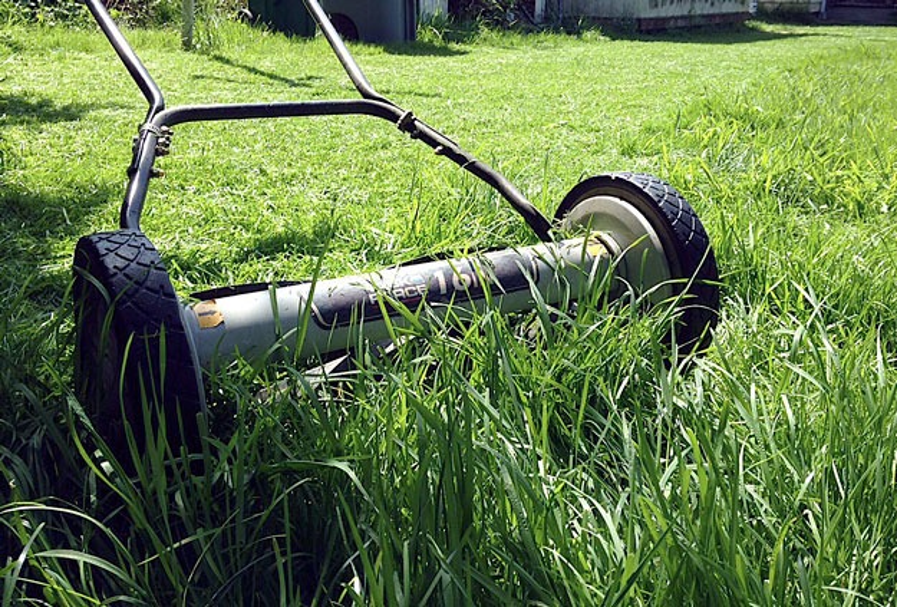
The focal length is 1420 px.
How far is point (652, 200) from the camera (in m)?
1.425
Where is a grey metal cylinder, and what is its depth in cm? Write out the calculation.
Position in the image: (383, 303)
Endpoints: (190, 337), (612, 260)
Span in the image = sqrt((612 - 190)^2 + (337 - 260)^2) = 429 px
Physical span: about 40.2 cm
Depth = focal length * physical span / span in the image = 1420 * 40.2 / 429 = 133.1 cm
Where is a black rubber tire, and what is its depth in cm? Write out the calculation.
Position in the image: (131, 342)
Endpoints: (105, 233), (174, 448)
Span in the image = sqrt((174 - 105)^2 + (448 - 233)^2) = 226 px
Physical span: about 18.4 cm
Depth = focal length * physical span / span in the image = 1420 * 18.4 / 226 = 115.6 cm
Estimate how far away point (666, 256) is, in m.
1.428
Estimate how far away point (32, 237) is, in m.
1.841
